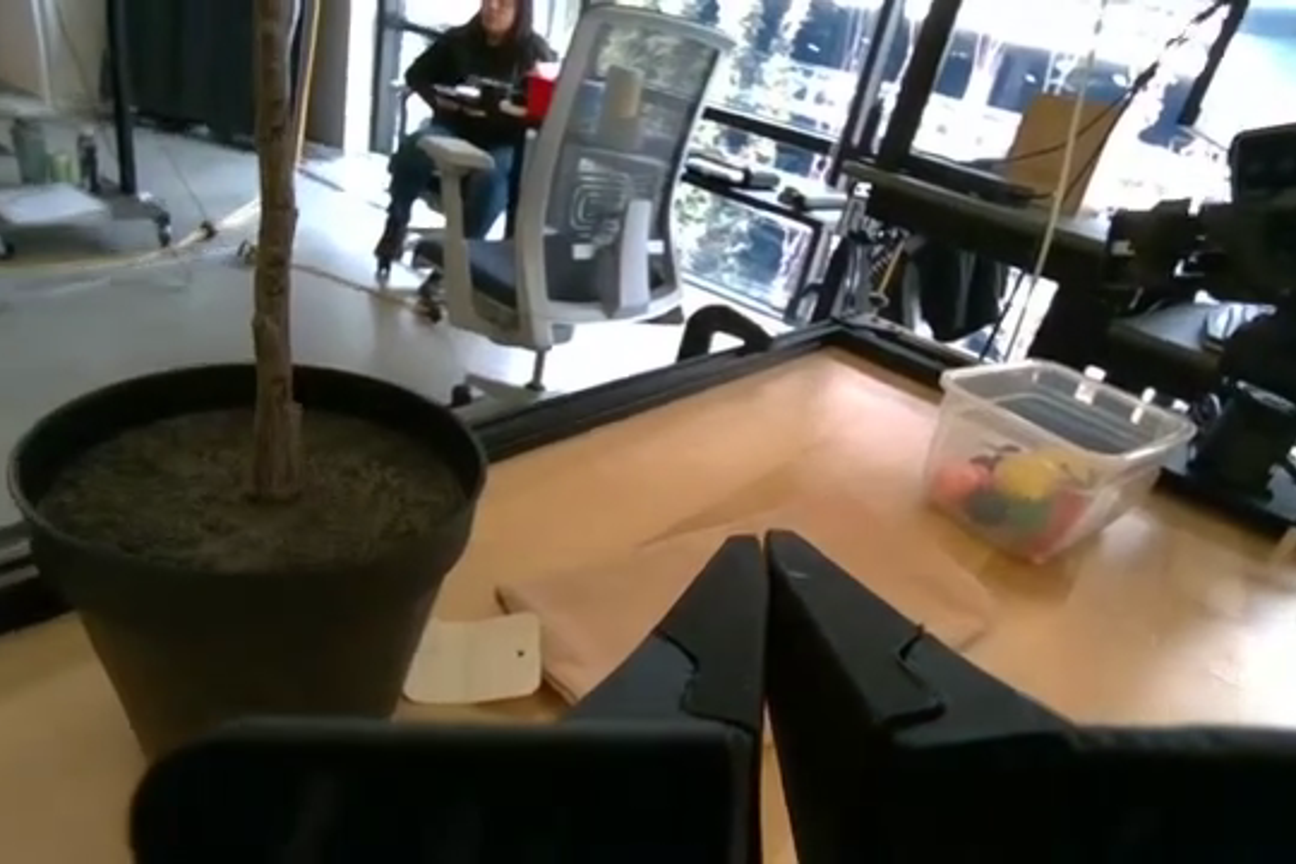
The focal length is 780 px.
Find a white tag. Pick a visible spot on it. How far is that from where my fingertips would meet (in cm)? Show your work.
Where the fingertips would meet: at (746, 574), depth: about 11.0 cm
White tag: at (471, 658), depth: about 28.8 cm
Forward = object depth - fingertip depth = 28.8 - 11.0 = 17.8 cm
Right of the fingertips: about -8.5 cm
Down from the fingertips: about 6.3 cm
Straight-line distance = sqrt(forward^2 + right^2 + down^2) = sqrt(17.8^2 + (-8.5)^2 + 6.3^2) = 20.7 cm
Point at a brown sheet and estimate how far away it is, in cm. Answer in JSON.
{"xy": [596, 610], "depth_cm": 32.3}
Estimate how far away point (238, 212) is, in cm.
347.8
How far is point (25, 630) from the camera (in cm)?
26.7
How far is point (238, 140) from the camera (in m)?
4.429
